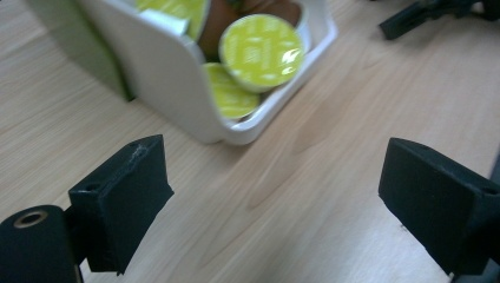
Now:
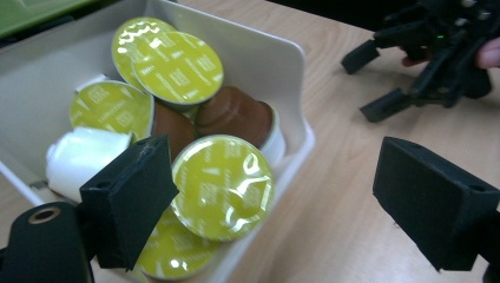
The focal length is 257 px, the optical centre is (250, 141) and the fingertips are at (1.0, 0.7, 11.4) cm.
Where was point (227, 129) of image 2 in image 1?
[265, 13]
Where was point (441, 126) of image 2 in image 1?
[455, 44]
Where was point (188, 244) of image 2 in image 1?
[235, 100]
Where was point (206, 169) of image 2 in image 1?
[251, 37]
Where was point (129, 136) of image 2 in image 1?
[186, 20]
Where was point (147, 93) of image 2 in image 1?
out of view
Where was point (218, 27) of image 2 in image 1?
out of view
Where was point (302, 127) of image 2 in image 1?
[325, 24]
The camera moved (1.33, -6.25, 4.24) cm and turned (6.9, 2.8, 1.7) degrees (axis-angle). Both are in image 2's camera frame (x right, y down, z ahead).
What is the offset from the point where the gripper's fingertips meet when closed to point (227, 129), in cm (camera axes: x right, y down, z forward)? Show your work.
Match in image 1: (265, 13)
Lens distortion: small
Corrected for the turn = (265, 13) rotated by (-6.9, -2.8, -1.7) degrees = (249, 50)
Disparity in y = 50 - 129 = -79 px
Pixels from centre = 50 - 141 = -91 px
Depth = (focal length * move down - pixels from centre * move ahead) / disparity = (257 * (-6.25) - (-91) * 4.24) / (-79) = (-1606.25 - (-385.84)) / (-79) = -1220.41 / (-79) = 15.4 cm
Right of the camera = (x - centre x) * depth / focal length = (227 - 250) * 15.4 / 257 = -1.4 cm
Down from the camera = (y - centre y) * depth / focal length = (129 - 141) * 15.4 / 257 = -0.7 cm
From the fingertips = (right, down, depth) - fingertips = (-1.4, -0.7, 15.4) - (1.0, 0.7, 11.4) = (-2.4, -1.4, 4.0) cm
Between the fingers? no
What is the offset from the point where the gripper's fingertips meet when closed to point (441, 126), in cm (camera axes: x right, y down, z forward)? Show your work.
Match in image 1: (455, 44)
Lens distortion: small
Corrected for the turn = (455, 44) rotated by (-6.9, -2.8, -1.7) degrees = (426, 75)
Disparity in y = 75 - 126 = -51 px
Pixels from centre = 75 - 141 = -66 px
Depth = (focal length * move down - pixels from centre * move ahead) / disparity = (257 * (-6.25) - (-66) * 4.24) / (-51) = (-1606.25 - (-279.84)) / (-51) = -1326.41 / (-51) = 26.0 cm
Right of the camera ≈ 19.6 cm
Down from the camera ≈ -1.5 cm
From the fingertips = (right, down, depth) - fingertips = (19.6, -1.5, 26.0) - (1.0, 0.7, 11.4) = (18.6, -2.2, 14.6) cm
Between the fingers? no
